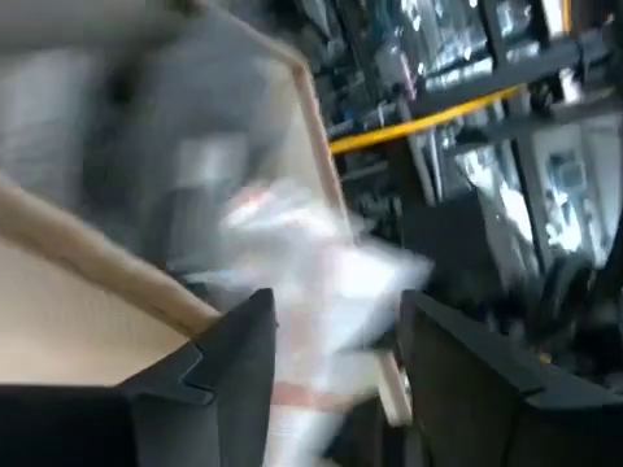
**Please tell me the depth of pixel (532, 388) as seen from the camera.**
5.9 cm

**Kindly provide the distance between pixel (532, 388) and pixel (104, 404).**
5.5 cm

**What's the depth of pixel (169, 382) in this frame?**
6.0 cm

